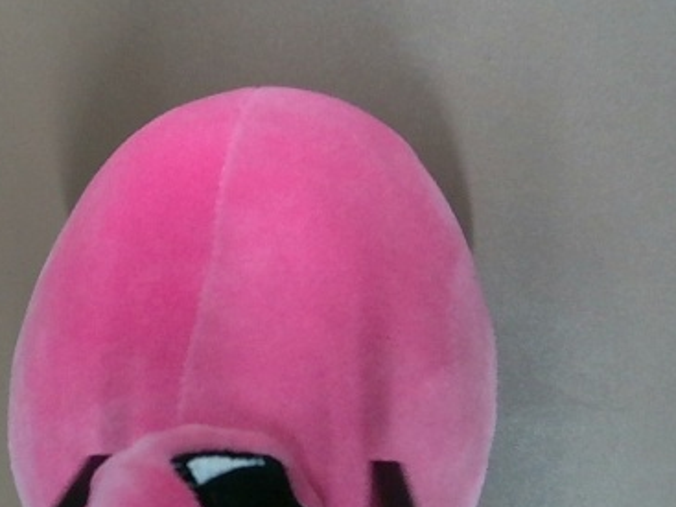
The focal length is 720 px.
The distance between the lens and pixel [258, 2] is 0.226 meters.
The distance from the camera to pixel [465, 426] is 0.171 meters.
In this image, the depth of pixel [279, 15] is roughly 0.226 meters.
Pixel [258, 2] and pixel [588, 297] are 0.144 meters apart.
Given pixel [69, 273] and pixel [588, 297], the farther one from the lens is pixel [588, 297].
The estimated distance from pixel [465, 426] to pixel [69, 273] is 0.100 meters.
